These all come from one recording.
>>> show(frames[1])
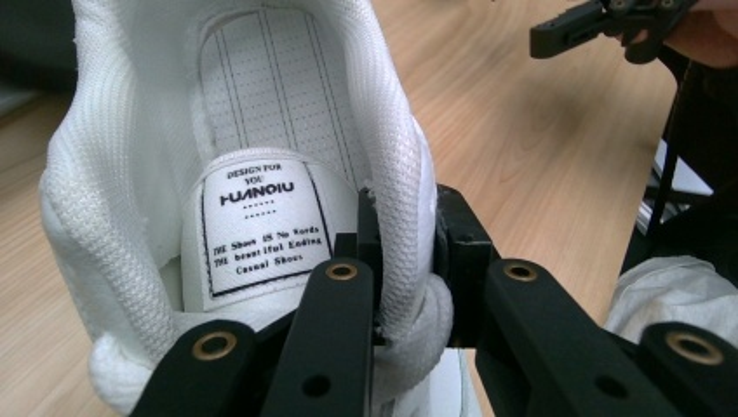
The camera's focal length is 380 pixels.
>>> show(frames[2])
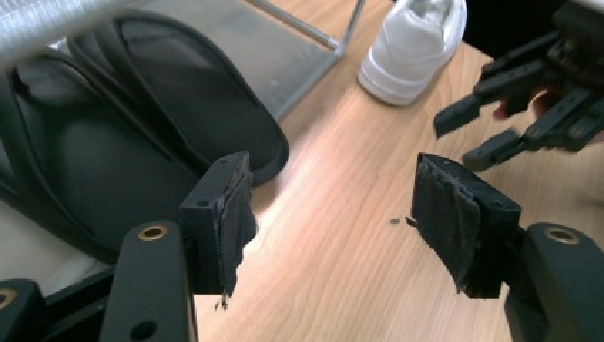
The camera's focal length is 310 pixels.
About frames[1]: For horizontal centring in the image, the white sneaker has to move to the right.
